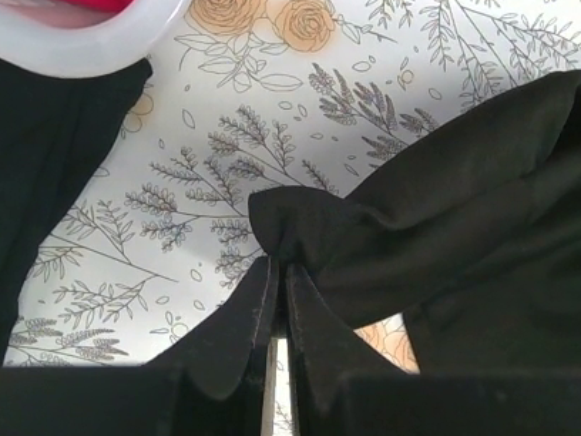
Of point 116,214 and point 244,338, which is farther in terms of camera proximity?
point 116,214

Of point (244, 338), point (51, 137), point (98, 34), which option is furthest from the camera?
point (51, 137)

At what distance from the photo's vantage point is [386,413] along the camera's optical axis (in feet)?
0.12

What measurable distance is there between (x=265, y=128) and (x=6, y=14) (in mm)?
136

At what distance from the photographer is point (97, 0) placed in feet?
0.71

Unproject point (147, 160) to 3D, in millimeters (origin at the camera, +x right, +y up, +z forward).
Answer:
(-69, 28, 269)

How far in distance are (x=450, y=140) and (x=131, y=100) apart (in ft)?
0.48

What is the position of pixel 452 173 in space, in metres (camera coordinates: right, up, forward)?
(0.071, 0.020, 0.245)

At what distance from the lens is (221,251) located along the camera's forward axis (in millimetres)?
278

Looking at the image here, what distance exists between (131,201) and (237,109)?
6.8cm

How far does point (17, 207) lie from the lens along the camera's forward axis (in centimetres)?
24.5

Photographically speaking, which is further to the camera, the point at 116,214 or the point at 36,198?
the point at 116,214

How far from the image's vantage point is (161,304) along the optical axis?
0.28 metres

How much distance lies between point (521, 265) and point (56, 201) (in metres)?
0.23

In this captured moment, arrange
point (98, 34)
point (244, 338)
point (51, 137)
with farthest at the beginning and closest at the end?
1. point (51, 137)
2. point (98, 34)
3. point (244, 338)

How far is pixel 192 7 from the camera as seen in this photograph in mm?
262

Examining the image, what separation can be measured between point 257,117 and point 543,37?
0.15 metres

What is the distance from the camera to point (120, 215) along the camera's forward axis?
27.1 centimetres

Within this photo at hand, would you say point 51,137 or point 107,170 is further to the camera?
point 107,170

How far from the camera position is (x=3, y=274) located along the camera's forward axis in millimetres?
249

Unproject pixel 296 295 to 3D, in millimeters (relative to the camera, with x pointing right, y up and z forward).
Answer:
(1, -16, 116)

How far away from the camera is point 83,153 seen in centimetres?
25.4

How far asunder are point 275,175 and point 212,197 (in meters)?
0.03
